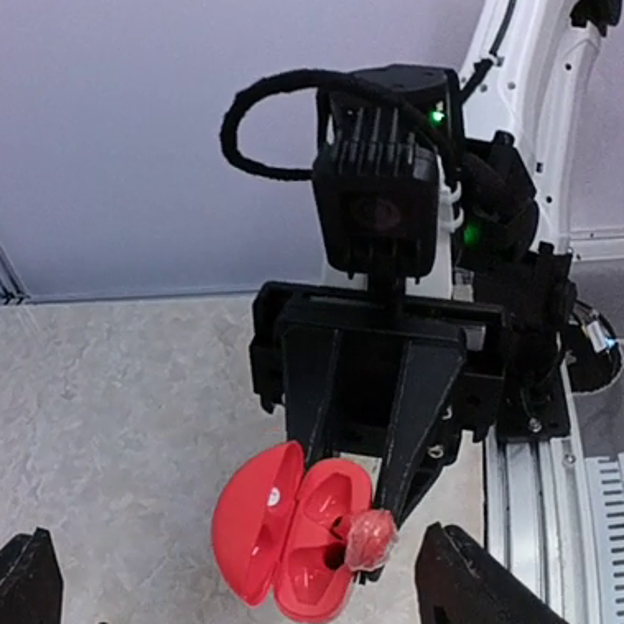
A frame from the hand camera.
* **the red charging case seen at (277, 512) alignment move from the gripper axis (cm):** right 1.2, then down 3.6
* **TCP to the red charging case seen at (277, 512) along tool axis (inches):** 1.7
